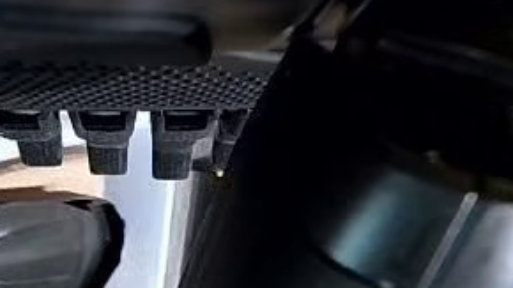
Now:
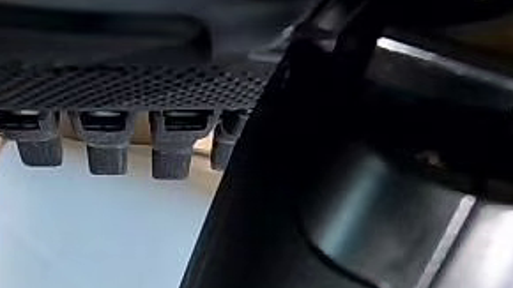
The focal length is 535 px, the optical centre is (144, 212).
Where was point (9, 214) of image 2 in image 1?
out of view
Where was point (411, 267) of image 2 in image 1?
on the gripper
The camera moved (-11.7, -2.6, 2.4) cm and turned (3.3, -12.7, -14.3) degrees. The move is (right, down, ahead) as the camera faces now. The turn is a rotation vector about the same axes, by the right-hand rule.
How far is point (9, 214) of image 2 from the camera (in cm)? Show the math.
Same point in image 1: out of view, so can't triangulate
Depth ≈ 47.6 cm
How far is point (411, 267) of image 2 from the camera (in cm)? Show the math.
Same point in image 1: it moves with the camera, so can't triangulate
Depth ≈ 5.2 cm
